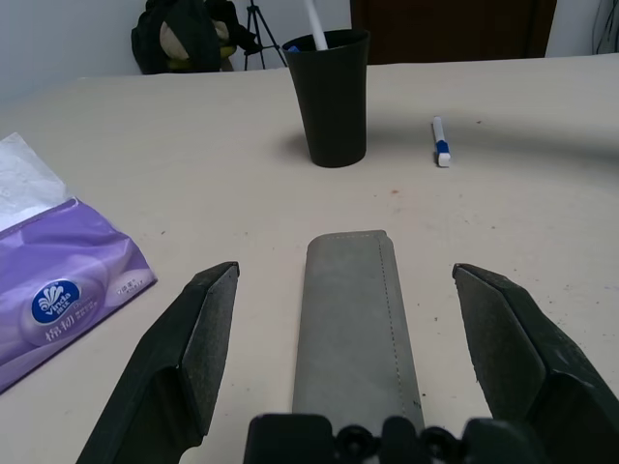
Query: Find the real distance, not the image one, between the point at [337, 311] and the point at [152, 24]. Answer in centimeters.
Result: 172.2
Query: Find the real distance, not the image one, between the point at [456, 43] and the point at [297, 281]. Answer in centimeters.
Result: 215.1
Query: Find the real distance, not the image one, between the point at [175, 234] and the point at [86, 421]. Answer in centimeters.
Result: 16.8
Query: distance camera the point at [337, 311]
Answer in centimeters.
Result: 20.4
Query: what is distance of the point at [456, 43] to the camera
Answer in centimeters.
Result: 197.5
Query: Depth to the point at [297, 281], please. Answer in centimeters.
Result: 26.4
Query: In this picture, how far from the camera is the point at [86, 421] in centimeters?
Result: 20.3
Query: Depth estimate for the point at [209, 260], please. Answer in centimeters.
Result: 29.9
